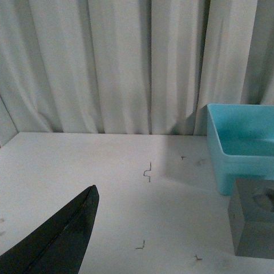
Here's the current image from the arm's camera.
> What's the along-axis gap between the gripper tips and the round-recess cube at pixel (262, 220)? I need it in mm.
134
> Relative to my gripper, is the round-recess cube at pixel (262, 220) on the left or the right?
right
